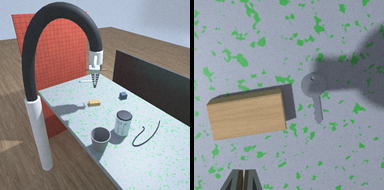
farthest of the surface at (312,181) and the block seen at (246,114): the surface at (312,181)
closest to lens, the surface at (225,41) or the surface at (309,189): the surface at (225,41)
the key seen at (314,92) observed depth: 10.5 inches
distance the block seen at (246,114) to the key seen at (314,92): 2.6 inches
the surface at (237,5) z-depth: 9.7 inches
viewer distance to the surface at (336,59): 10.4 inches
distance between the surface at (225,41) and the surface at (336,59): 4.0 inches
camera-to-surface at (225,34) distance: 9.9 inches
